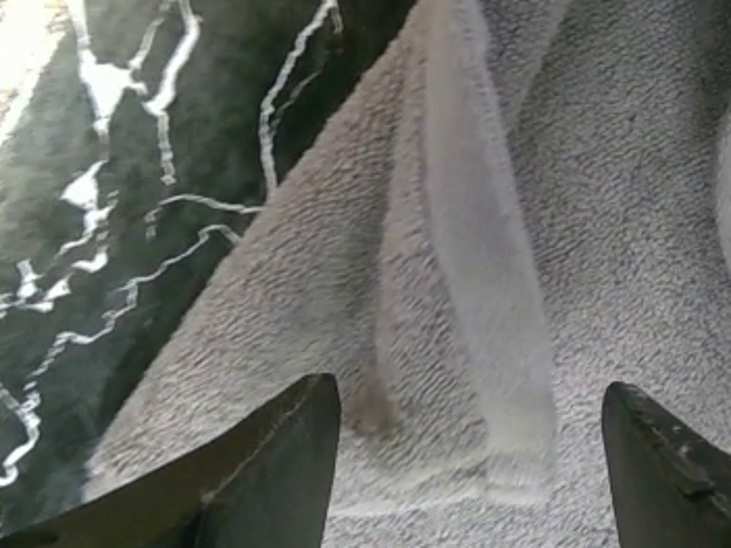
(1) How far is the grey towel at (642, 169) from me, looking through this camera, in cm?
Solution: Approx. 16.5 centimeters
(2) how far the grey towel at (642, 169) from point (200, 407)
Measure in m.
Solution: Approx. 0.104 meters
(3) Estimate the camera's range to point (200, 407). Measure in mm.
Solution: Approx. 172 millimeters
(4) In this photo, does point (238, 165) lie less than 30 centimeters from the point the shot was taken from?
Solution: Yes
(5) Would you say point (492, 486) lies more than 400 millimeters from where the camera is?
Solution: No
